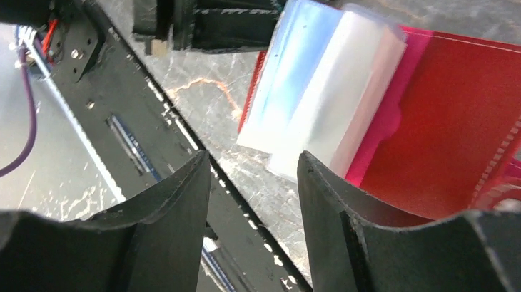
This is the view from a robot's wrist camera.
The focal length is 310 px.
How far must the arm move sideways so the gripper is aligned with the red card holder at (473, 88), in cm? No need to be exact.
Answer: right by 11
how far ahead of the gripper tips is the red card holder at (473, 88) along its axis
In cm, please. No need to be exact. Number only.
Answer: 3
